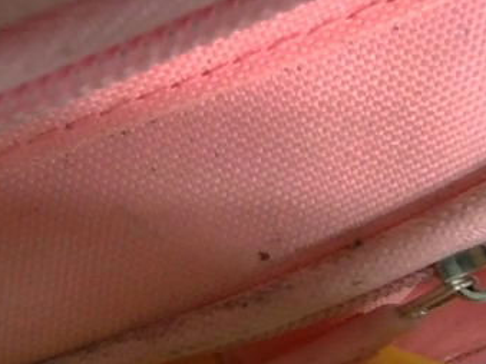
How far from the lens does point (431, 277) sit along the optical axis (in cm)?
6.9

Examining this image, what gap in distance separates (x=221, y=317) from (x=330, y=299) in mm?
13

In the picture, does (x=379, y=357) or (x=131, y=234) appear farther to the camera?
(x=379, y=357)

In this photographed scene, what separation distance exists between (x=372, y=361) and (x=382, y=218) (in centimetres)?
2.8

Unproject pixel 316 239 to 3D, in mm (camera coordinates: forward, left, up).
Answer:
(64, -8, -7)

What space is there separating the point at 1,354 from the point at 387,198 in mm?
47

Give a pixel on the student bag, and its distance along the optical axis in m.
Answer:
(255, 99), 0.056 m

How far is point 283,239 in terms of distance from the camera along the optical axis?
0.209ft

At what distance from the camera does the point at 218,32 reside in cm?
5.1

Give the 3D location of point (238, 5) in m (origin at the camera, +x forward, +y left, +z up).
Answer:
(0.050, 0.000, 0.016)

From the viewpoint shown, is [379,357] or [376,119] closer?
[376,119]

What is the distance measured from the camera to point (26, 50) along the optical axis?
0.160ft

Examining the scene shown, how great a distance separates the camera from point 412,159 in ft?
0.197

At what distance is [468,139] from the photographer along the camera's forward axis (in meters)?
0.060

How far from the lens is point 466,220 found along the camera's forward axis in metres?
0.063

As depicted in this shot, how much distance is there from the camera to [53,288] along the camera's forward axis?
6.3cm
